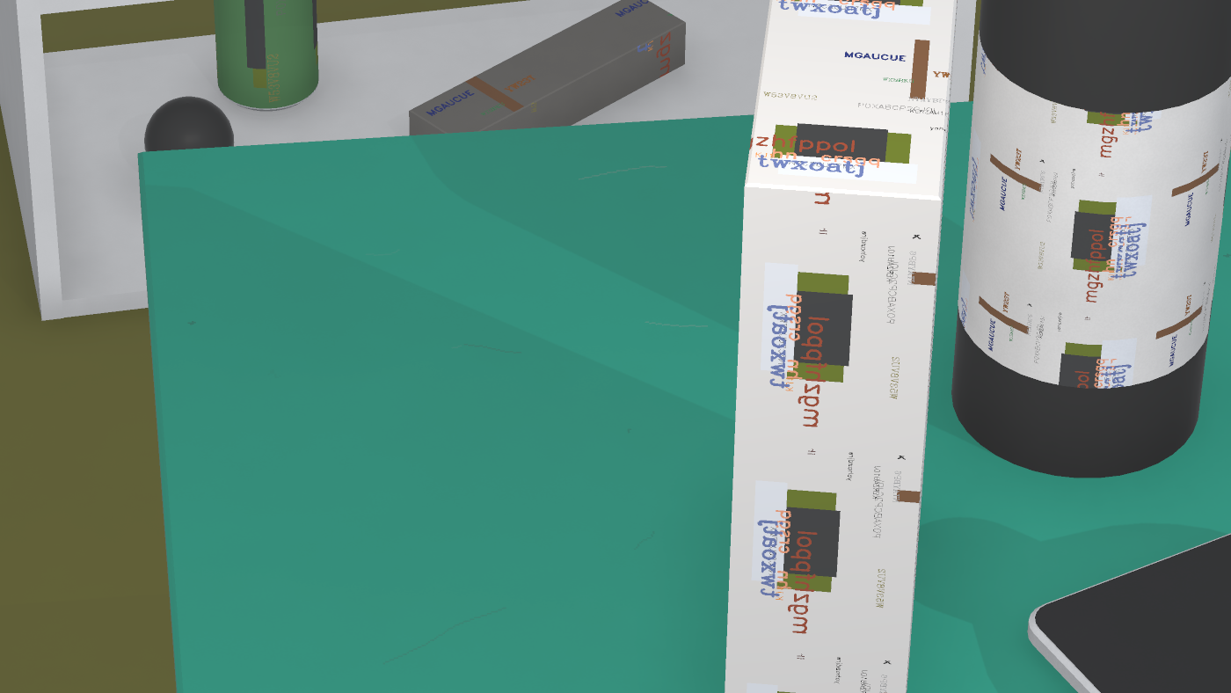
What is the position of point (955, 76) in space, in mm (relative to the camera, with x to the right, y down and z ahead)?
(212, -168, 2829)

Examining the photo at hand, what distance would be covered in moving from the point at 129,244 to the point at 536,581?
4.394 feet

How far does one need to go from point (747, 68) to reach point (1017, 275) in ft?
4.819

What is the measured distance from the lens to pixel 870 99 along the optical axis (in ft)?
4.160

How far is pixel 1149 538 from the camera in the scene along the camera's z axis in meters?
1.553

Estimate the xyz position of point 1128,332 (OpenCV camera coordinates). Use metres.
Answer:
(0.174, -0.005, 1.540)

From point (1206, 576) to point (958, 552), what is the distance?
8.5cm

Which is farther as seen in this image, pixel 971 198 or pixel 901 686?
pixel 971 198

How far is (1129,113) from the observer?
4.866 ft

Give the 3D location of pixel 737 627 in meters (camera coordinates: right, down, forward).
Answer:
(0.036, 0.083, 1.334)

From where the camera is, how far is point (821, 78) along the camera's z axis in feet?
4.186

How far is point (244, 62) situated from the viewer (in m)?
2.923

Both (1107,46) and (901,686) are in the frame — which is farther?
(1107,46)

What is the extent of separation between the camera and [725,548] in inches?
60.87

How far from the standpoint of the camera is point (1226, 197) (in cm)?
171.1

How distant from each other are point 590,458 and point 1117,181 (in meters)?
0.215

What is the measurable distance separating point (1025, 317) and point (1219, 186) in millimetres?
79

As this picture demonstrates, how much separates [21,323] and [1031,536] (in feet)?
4.395

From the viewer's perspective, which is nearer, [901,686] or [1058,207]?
[901,686]

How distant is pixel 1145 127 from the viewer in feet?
4.880

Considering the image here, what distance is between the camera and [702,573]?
153.5 centimetres
